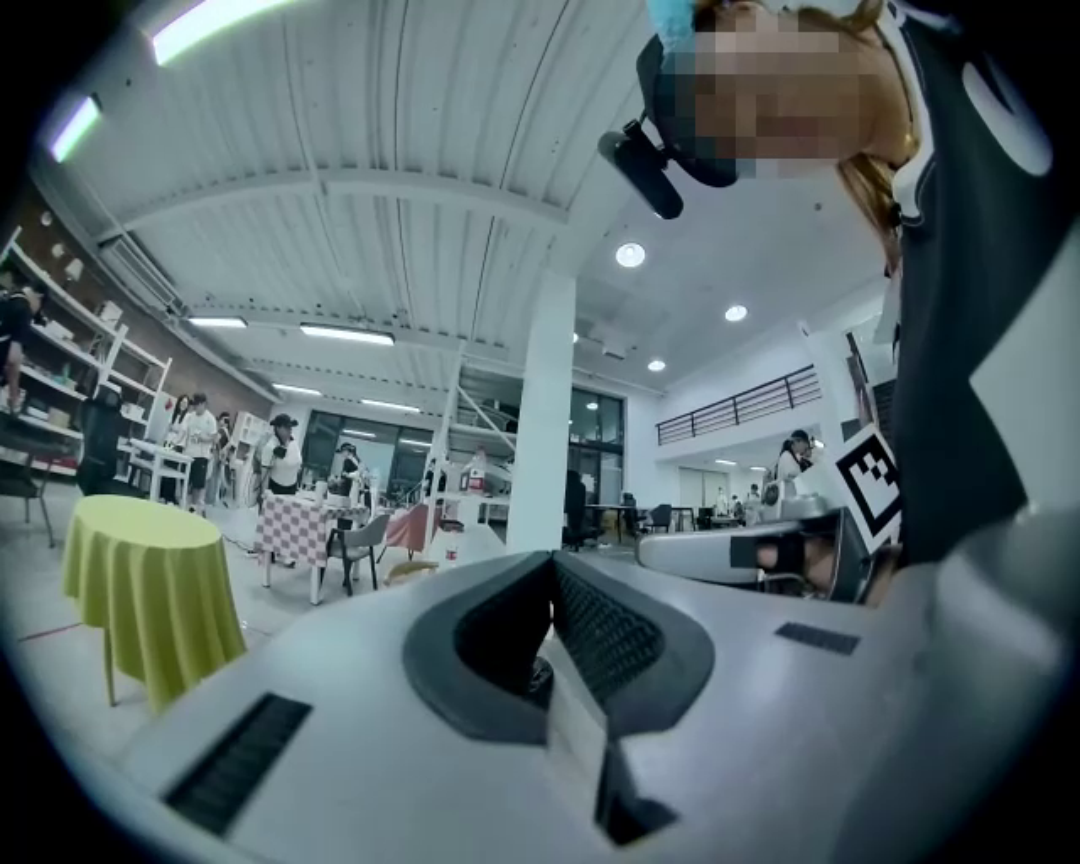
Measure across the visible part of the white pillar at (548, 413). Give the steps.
Real size ≈ 27.6 cm
Opposite edges: (521, 411), (568, 415)
Size in pixels = √((568 - 521)² + (415 - 411)²) = 47 px
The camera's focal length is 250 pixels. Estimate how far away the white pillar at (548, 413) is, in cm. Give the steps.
Depth = focal length · real size / size in pixels = 250 · 27.6 / 47 = 146.8 cm
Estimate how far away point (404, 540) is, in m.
2.654
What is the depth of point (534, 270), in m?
2.061
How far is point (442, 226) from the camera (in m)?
1.620
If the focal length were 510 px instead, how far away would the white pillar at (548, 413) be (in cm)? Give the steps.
Depth = focal length · real size / size in pixels = 510 · 27.6 / 47 = 299.5 cm
